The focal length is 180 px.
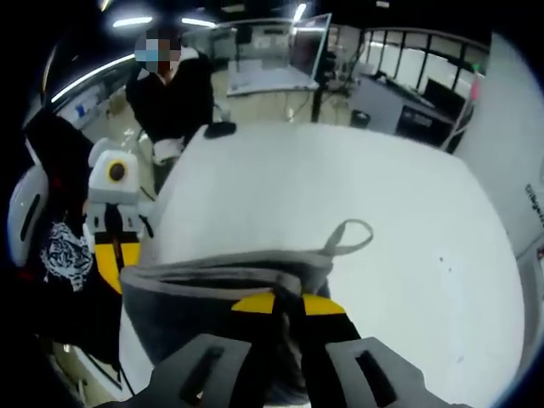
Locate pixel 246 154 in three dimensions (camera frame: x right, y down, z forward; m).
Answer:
(-0.090, -0.140, 0.414)

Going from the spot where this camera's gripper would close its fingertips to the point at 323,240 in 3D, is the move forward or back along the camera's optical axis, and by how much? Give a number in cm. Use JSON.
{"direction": "forward", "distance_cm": 15.7}

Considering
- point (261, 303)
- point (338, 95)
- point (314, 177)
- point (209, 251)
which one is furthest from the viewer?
point (338, 95)

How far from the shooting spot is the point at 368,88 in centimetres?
186.0

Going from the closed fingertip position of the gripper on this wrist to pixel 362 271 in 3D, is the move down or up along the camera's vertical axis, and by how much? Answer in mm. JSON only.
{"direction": "down", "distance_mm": 37}

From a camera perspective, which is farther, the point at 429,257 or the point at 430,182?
the point at 430,182

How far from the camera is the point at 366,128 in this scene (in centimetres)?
209.3

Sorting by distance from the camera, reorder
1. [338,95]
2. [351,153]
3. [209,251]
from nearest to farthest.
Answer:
[209,251]
[351,153]
[338,95]

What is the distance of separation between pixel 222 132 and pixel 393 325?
603 mm

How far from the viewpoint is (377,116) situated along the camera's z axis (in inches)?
73.08

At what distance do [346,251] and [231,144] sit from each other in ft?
1.252

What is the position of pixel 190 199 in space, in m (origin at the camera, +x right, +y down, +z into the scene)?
(-0.185, -0.025, 0.324)

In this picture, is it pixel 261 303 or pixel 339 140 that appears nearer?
pixel 261 303

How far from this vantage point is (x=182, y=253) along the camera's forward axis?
0.256 metres

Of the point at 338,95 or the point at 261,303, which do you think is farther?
the point at 338,95

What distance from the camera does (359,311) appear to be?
21.4 centimetres

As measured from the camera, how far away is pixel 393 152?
0.472 meters

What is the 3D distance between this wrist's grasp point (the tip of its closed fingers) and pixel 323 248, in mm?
156

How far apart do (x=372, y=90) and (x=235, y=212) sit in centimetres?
252.8

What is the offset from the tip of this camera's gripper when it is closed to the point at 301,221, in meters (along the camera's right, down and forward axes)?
(0.018, -0.040, 0.177)

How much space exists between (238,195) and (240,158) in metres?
0.119

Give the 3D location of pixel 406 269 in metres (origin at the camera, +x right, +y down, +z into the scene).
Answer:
(0.214, 0.101, 0.251)

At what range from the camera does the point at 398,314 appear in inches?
8.11

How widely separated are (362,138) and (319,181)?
0.277 m

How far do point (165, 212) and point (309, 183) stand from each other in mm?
300

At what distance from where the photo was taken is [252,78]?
476 mm

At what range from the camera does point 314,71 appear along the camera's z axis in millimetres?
404
